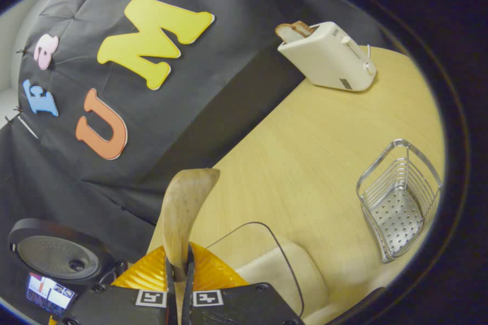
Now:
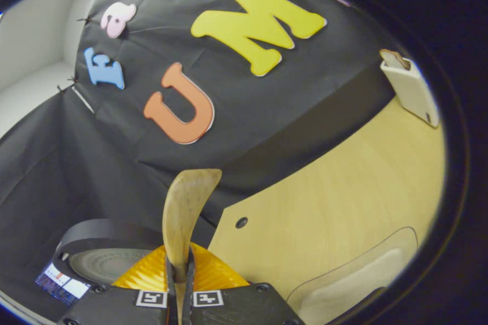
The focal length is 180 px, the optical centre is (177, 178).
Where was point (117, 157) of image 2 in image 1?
[62, 178]
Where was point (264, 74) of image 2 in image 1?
[158, 87]
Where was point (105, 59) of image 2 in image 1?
[40, 90]
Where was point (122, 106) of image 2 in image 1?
[59, 131]
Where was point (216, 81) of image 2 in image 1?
[122, 101]
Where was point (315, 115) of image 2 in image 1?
[217, 114]
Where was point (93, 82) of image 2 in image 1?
[34, 111]
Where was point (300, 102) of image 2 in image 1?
[198, 105]
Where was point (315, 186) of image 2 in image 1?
[223, 181]
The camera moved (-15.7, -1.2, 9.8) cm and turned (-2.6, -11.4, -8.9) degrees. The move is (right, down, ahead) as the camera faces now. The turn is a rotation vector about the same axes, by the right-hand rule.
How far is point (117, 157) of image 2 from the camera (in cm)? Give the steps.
Same point in image 1: (62, 178)
Lens distortion: too large to triangulate
Estimated depth ≈ 90.7 cm
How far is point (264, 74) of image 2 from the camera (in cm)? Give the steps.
Same point in image 1: (158, 87)
Lens distortion: too large to triangulate
Estimated depth ≈ 40.4 cm
